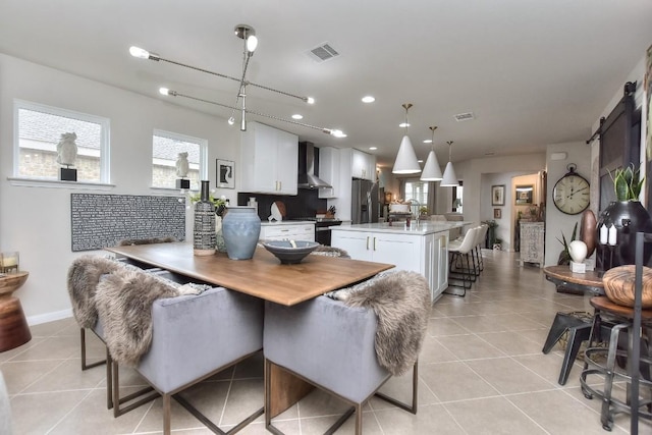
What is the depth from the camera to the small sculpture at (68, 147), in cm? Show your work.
Edge pixels: (66, 132), (68, 167)
Real size parallel to the image plane ≈ 34.2 cm
Size in the image = √((68 - 66)² + (167 - 132)²) = 35 px
Focal length ≈ 300 px
Distance = focal length · real size / size in the image = 300 · 34.2 / 35 = 293.1 cm
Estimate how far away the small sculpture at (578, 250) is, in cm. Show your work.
Edge pixels: (578, 240), (578, 262)
Real size parallel to the image plane ≈ 15.9 cm
Size in the image = 262 - 240 = 22 px
Distance = focal length · real size / size in the image = 300 · 15.9 / 22 = 216.8 cm
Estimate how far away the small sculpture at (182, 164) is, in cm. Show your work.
Edge pixels: (182, 151), (182, 178)
Real size parallel to the image plane ≈ 34.4 cm
Size in the image = 178 - 151 = 27 px
Distance = focal length · real size / size in the image = 300 · 34.4 / 27 = 382.2 cm
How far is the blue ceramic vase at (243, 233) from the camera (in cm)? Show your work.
Edge pixels: (241, 206), (241, 260)
Real size parallel to the image plane ≈ 34.3 cm
Size in the image = 260 - 206 = 54 px
Distance = focal length · real size / size in the image = 300 · 34.3 / 54 = 190.6 cm
